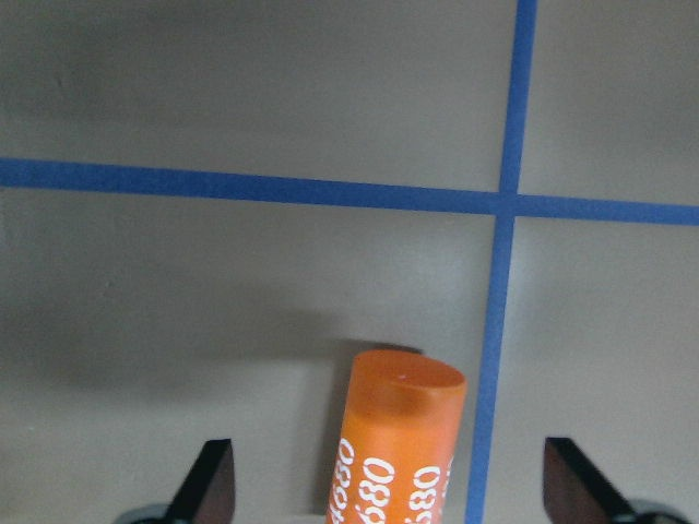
**move needed by the fingertips to reach the orange cylinder, gripper frame
Tell me briefly.**
Roughly 8 mm right, 5 mm up and 27 mm forward.

